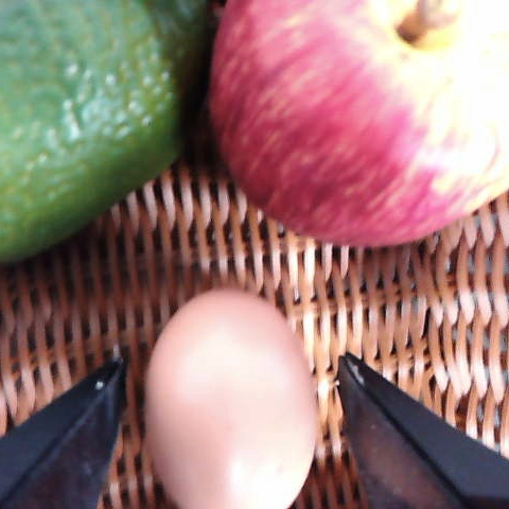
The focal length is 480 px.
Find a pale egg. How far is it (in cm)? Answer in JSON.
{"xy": [229, 403], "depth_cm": 10.7}
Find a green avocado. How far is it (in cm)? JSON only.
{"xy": [23, 118], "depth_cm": 8.5}
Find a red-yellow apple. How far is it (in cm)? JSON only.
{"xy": [383, 106], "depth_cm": 7.2}
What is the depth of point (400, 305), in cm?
14.9
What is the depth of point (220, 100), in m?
0.089
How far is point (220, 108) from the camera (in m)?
0.090
